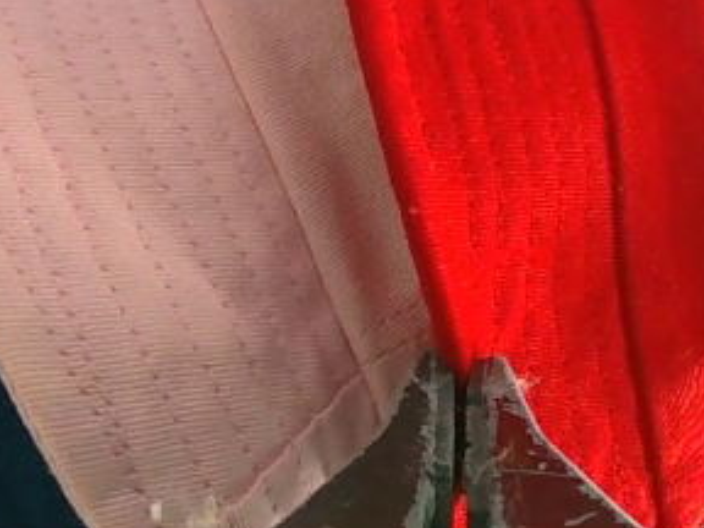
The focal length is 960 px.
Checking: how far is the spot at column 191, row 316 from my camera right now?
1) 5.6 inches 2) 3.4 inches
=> 1
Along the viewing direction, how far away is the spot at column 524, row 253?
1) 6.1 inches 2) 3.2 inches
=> 1
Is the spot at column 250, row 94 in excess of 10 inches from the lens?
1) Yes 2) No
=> 2
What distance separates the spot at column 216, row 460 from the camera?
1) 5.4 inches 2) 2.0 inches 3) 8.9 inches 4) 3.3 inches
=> 1
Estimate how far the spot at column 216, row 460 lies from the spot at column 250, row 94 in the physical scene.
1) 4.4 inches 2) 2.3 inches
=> 2
